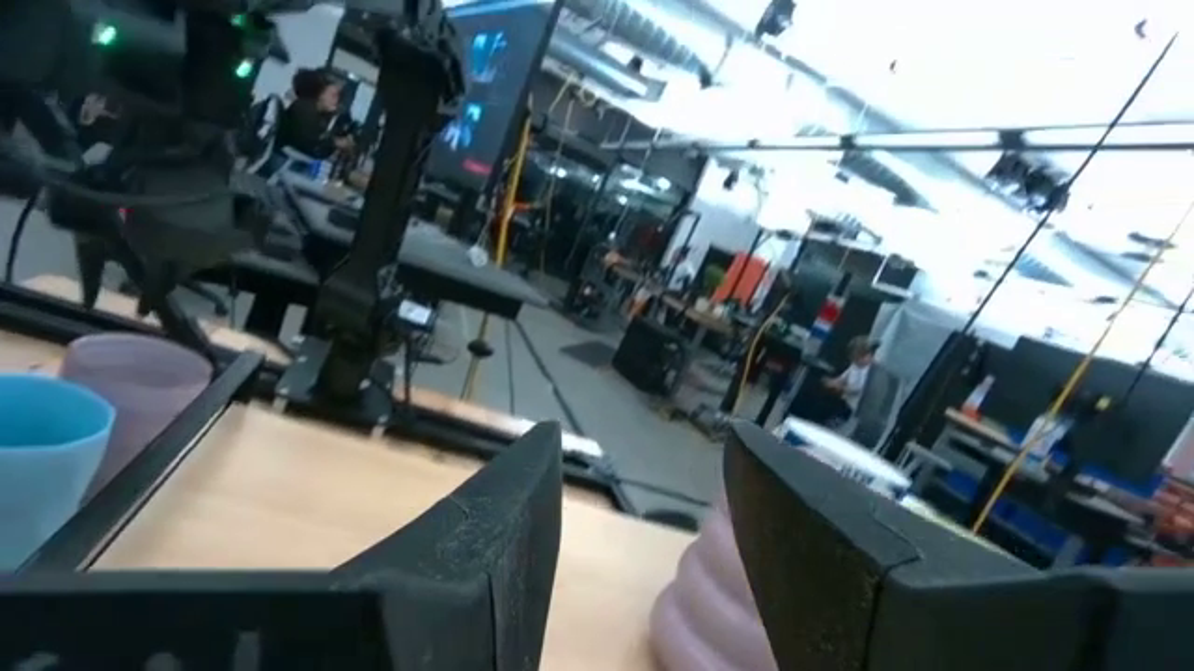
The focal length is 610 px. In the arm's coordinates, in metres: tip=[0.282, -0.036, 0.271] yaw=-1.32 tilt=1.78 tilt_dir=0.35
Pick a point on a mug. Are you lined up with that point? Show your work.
Mug: at (56, 416)
Spot straight below the gripper: below the image
Offset right in the image ≈ -0.283 m
Offset up in the image ≈ 0.250 m
Image right, in the arm's axes = (cos(yaw), sin(yaw)) = (cos(-1.32), sin(-1.32)) = (0.248, -0.969)
Image up, in the arm's axes = (-sin(yaw), cos(yaw)) = (0.969, 0.248)
Move = offset right · image right + offset up · image up = -0.283 · (0.248, -0.969) + 0.250 · (0.969, 0.248) = (0.172, 0.336) m
Target = tip + move = (0.282, -0.036) + (0.172, 0.336) = (0.454, 0.300) m
Distance to move = √(0.172² + 0.336²) = 0.377 m
Lined up (within 0.02 m)? 0.377 ≥ 0.02, so no
